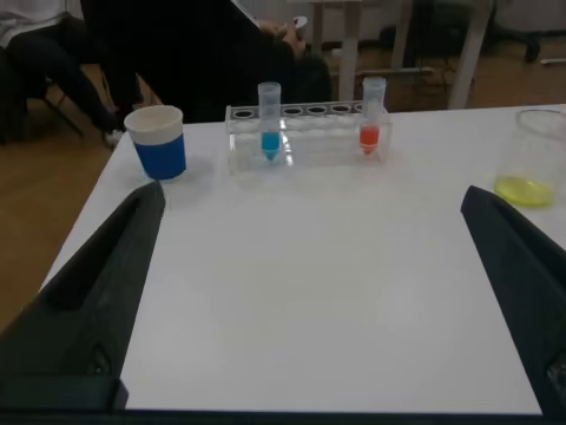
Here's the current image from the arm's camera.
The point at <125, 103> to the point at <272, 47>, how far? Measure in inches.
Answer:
62.1 inches.
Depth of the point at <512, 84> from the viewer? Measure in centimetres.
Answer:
261.9 centimetres.
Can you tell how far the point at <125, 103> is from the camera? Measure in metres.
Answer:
2.215 metres.
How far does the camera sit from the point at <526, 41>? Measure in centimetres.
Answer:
285.3 centimetres.
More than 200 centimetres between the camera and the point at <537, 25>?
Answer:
Yes.
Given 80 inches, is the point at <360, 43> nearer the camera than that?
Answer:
No.
